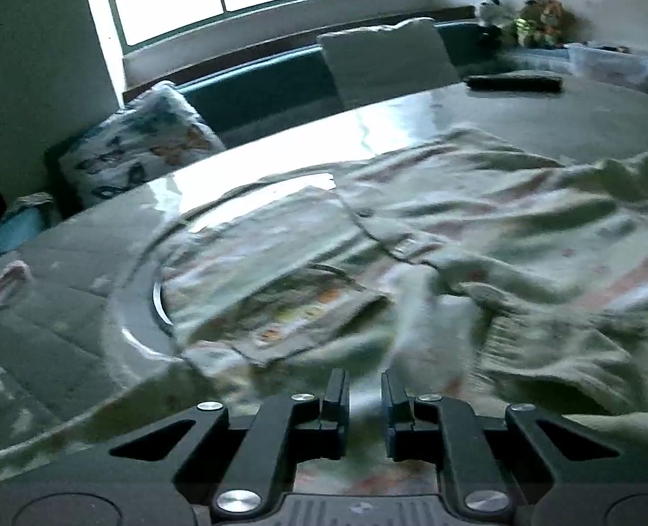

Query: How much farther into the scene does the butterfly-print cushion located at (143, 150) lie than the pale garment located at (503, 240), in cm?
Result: 128.3
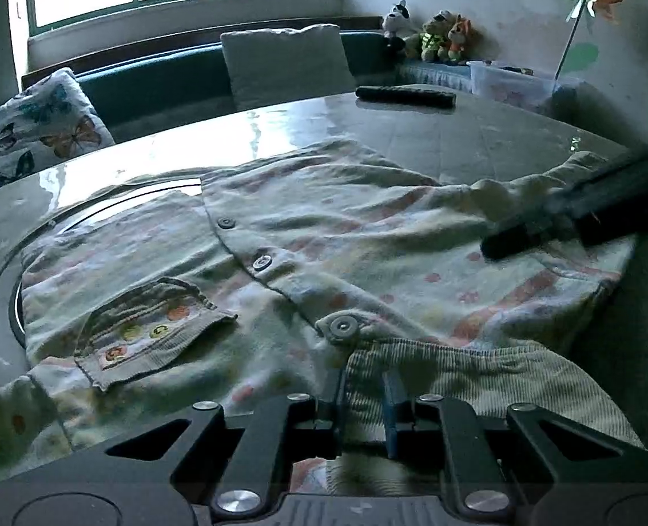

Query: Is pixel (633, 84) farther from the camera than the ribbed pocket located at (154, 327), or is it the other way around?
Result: pixel (633, 84)
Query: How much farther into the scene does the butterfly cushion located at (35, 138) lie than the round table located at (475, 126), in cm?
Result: 74.8
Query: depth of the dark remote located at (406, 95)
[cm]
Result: 64.6
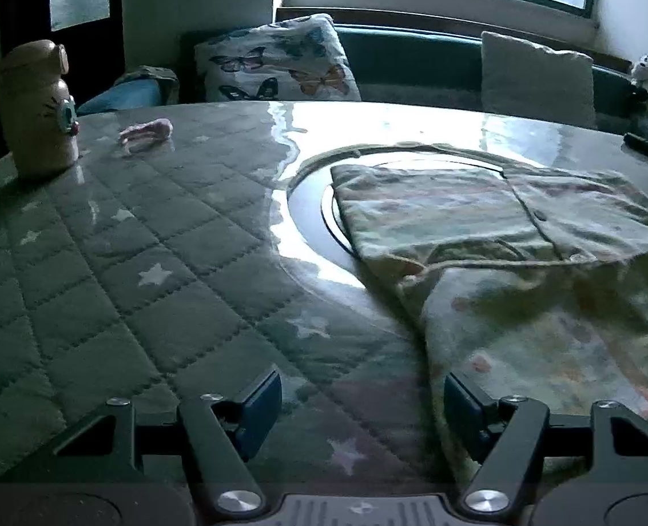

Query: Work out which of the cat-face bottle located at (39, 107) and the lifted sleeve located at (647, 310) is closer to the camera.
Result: lifted sleeve
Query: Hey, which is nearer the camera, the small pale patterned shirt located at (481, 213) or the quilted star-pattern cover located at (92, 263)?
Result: quilted star-pattern cover
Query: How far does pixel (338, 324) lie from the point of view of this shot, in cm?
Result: 22.2
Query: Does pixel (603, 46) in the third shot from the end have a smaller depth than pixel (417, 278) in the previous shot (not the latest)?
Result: no
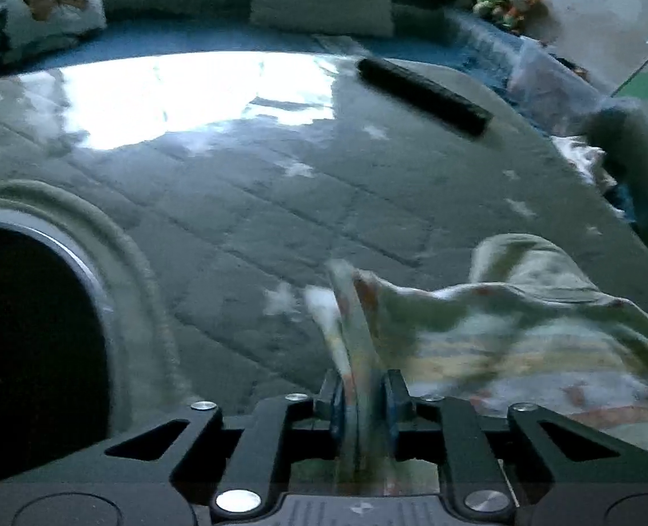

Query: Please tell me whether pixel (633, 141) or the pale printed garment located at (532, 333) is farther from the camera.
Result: pixel (633, 141)
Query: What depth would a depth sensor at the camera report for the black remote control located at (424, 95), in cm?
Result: 43.4
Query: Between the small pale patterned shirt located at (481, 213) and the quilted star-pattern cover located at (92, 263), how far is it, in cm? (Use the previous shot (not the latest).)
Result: 30.2
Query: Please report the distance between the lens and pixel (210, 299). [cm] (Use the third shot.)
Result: 23.6
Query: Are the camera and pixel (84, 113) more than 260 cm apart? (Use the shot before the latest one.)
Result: no
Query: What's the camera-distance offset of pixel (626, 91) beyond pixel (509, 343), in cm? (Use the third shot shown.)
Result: 149.5
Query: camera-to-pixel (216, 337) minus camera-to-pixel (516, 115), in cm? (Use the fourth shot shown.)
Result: -29.7
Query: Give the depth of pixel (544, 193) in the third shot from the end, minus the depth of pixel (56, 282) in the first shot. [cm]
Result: -6.4
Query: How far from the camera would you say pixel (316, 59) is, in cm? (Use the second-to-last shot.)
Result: 158.0
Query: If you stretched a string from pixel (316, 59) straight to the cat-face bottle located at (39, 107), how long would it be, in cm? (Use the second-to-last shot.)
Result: 140.9
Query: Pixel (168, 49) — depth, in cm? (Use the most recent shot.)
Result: 115.9
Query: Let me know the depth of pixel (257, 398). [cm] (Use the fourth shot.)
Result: 18.5
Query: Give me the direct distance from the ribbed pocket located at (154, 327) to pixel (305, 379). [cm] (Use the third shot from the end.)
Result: 9.7
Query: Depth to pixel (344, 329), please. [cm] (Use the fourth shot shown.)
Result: 14.9
